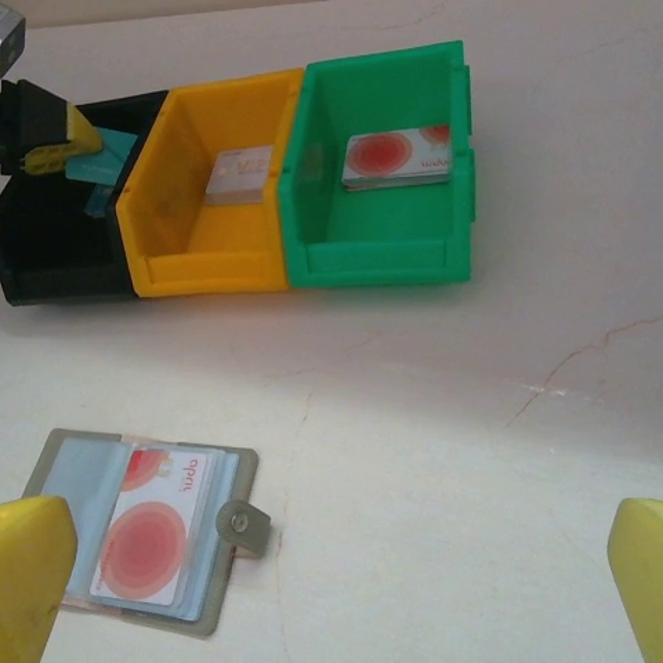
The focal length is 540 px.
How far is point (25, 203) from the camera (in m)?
0.443
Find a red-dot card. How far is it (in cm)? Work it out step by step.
Position in the image: (145, 546)
Edge pixels: (132, 599), (174, 452)
Span in the image = √((174 - 132)² + (599 - 452)²) = 153 px
Actual span ≈ 8.5 cm
Distance from the camera = focal length · actual span / span in the image = 540 · 8.5 / 153 = 30.0 cm
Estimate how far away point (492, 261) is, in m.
0.375
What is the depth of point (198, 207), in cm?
46.9
